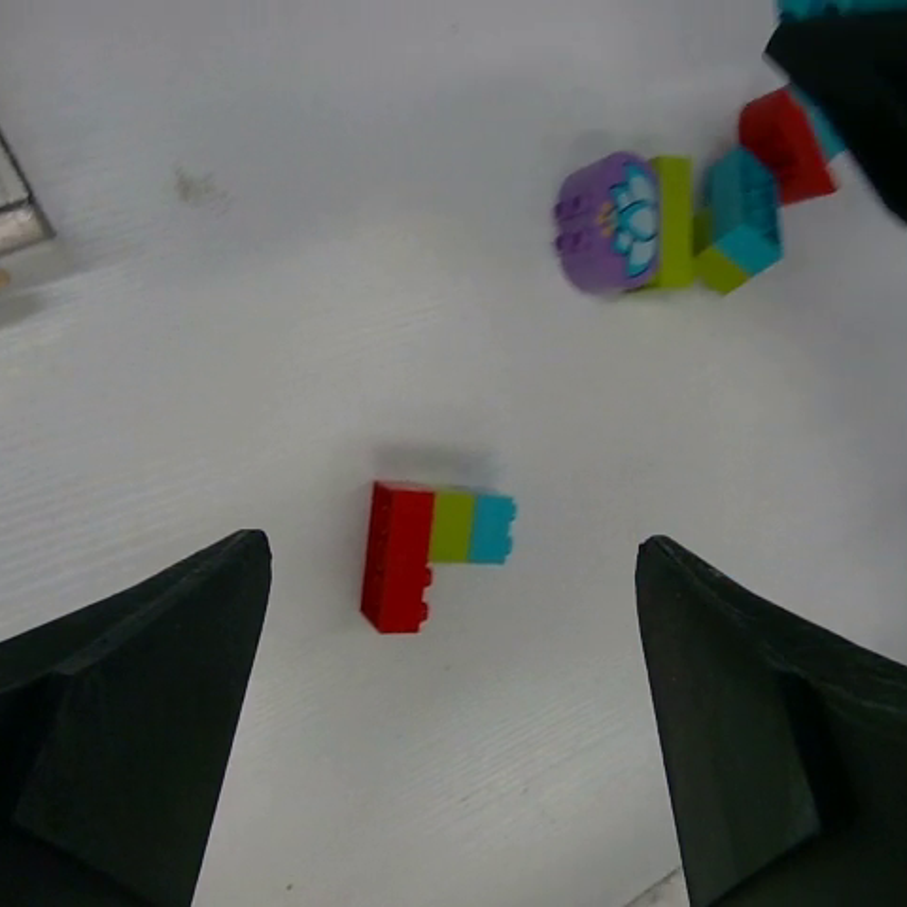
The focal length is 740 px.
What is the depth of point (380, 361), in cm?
33.4
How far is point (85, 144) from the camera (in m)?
0.28
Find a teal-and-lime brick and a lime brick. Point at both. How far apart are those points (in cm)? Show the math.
Teal-and-lime brick: pixel (743, 208), depth ≈ 35.8 cm
Lime brick: pixel (671, 218), depth ≈ 35.3 cm
Difference across the image ≈ 3.7 cm
Depth difference = 35.8 - 35.3 = 0.5 cm
Distance = sqrt(difference across the image^2 + depth difference^2) = sqrt(3.7^2 + 0.5^2) = 3.7 cm
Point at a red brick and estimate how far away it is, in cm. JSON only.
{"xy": [785, 142], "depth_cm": 38.6}
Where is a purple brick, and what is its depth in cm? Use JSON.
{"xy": [605, 223], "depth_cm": 33.8}
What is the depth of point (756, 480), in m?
0.43
